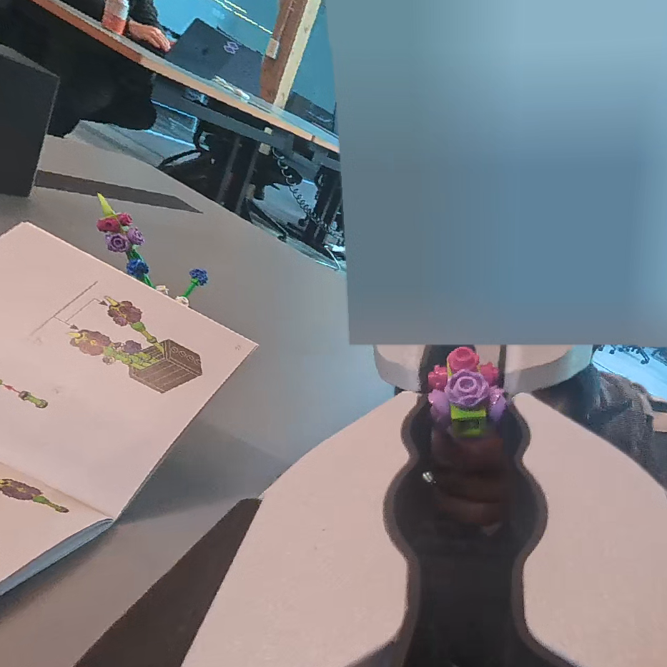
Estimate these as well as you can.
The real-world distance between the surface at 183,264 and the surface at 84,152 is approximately 34.5 cm.
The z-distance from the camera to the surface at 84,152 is 86.5 cm.
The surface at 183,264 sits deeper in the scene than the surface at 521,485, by 50.8 cm.
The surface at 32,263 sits 30.6 cm from the camera.
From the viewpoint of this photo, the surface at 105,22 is 257.5 cm away.
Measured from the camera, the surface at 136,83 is 257.8 cm away.
